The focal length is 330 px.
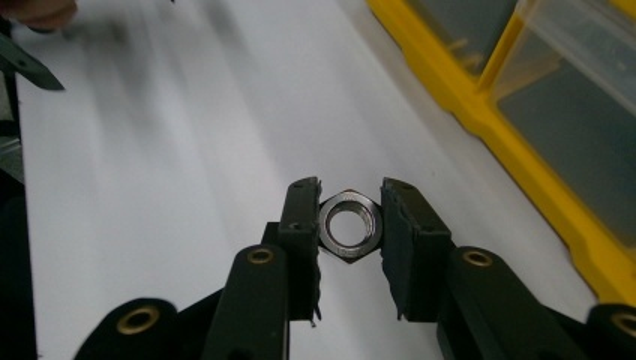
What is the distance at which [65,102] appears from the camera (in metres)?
0.269

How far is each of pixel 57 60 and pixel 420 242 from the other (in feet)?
1.166

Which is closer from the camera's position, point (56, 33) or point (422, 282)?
point (422, 282)

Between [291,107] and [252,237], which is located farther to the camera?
[291,107]

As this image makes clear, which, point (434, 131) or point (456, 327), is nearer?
point (456, 327)

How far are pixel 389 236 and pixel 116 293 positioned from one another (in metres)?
0.190

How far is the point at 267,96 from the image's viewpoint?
249 millimetres

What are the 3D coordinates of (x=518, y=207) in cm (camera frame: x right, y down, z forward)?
(12.0, 1.7, 19.4)

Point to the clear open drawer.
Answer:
(578, 51)

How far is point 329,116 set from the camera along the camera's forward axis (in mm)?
235

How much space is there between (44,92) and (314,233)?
0.318m

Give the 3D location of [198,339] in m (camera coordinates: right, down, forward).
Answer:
(-0.023, 0.031, 0.062)

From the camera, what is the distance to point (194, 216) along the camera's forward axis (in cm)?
21.6

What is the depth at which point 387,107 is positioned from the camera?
0.764ft

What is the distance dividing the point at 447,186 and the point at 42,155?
0.298m

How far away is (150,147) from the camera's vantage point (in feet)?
0.795

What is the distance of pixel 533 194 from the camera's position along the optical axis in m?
0.183

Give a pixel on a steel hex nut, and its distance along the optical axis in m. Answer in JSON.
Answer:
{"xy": [348, 225], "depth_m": 0.201}

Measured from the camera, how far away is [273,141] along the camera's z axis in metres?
0.232
